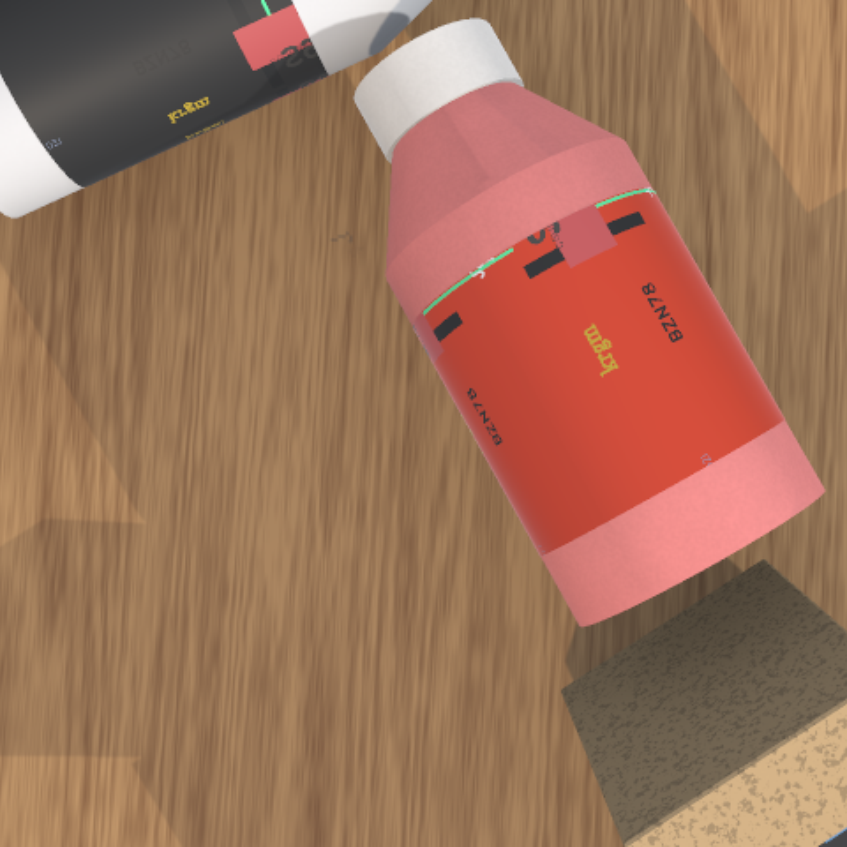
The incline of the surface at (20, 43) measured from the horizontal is 2 deg.
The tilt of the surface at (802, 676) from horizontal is 76 deg.
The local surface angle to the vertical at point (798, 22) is 90 deg.
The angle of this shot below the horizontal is 83 deg.
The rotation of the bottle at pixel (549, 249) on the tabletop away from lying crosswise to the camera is 61 deg.
